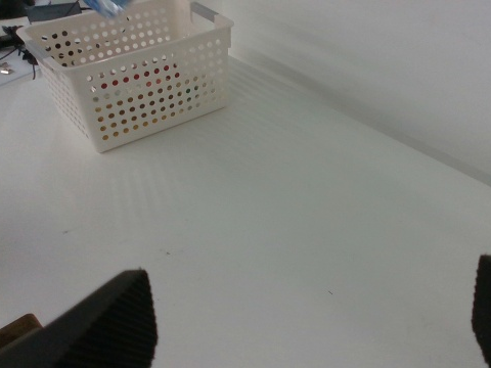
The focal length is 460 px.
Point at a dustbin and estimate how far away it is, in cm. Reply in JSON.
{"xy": [165, 56], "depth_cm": 65.9}
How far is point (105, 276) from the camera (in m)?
0.498
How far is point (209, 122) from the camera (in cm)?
72.3
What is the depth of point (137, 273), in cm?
11.7
